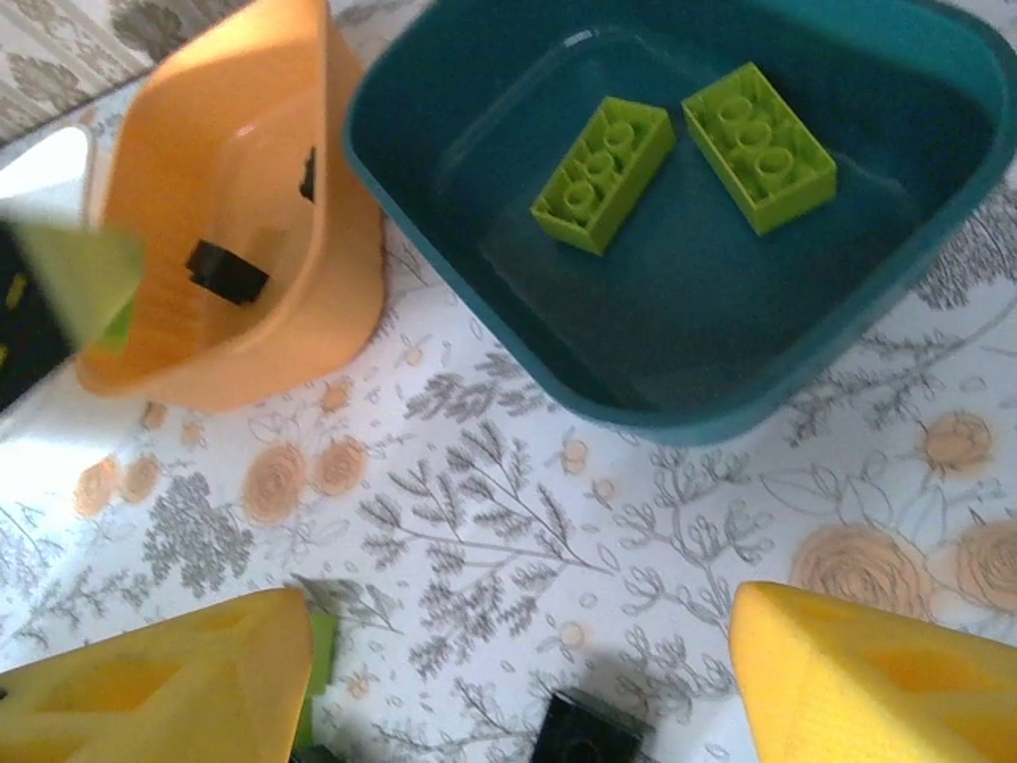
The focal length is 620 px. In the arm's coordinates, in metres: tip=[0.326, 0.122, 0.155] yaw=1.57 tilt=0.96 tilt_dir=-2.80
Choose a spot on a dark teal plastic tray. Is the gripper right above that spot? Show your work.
Dark teal plastic tray: at (676, 337)
Spot straight below the gripper: (697, 648)
Error right in the image ≈ 0.009 m (measured parallel to the ground, though from here the point appears left of the landing spot)
Error up in the image ≈ 0.113 m
Image right, in the arm's axes = (cos(yaw), sin(yaw)) = (cos(1.57), sin(1.57)) = (0.001, 1.000)
Image up, in the arm's axes = (-sin(yaw), cos(yaw)) = (-1.000, 0.001)
Move = error right × image right + error up × image up = 0.009 × (0.001, 1.000) + 0.113 × (-1.000, 0.001) = (-0.113, 0.009) m
Goal = tip + move = (0.326, 0.122) + (-0.113, 0.009) = (0.213, 0.131) m
Length of the move = √((-0.113)² + 0.009²) = 0.113 m
Lined up (within 0.02 m)? 0.113 ≥ 0.02, so no
